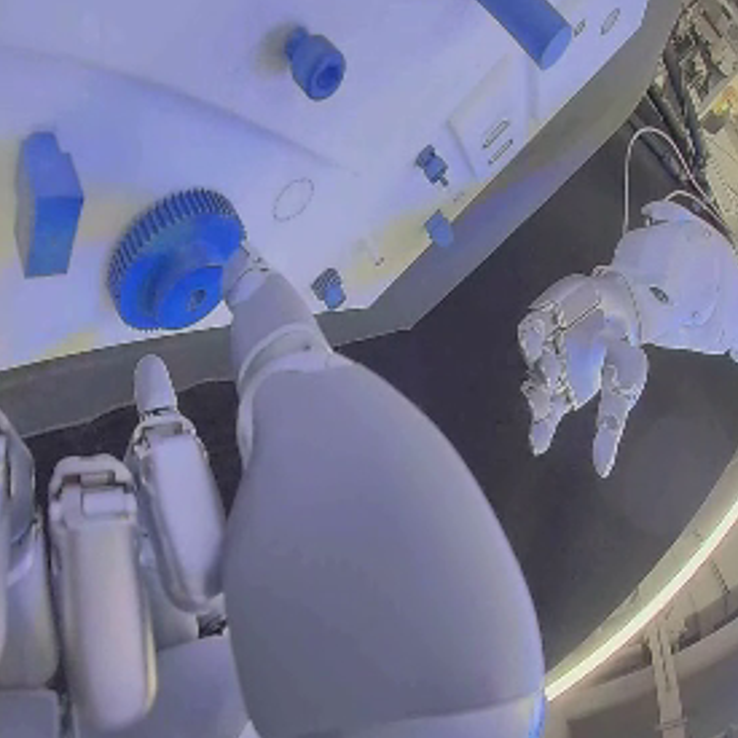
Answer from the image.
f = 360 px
Compare the point at x=81, y=229 with the point at x=202, y=234: which one is closer to the camera?
the point at x=81, y=229
Which one is closer to the lens, the point at x=89, y=344 or the point at x=269, y=68, in this image?
the point at x=269, y=68
what is distance of the point at x=183, y=213 to the camera
about 10.9 cm
Find how much deeper the point at x=503, y=199 is than the point at x=92, y=293 in this image.
about 33.3 cm
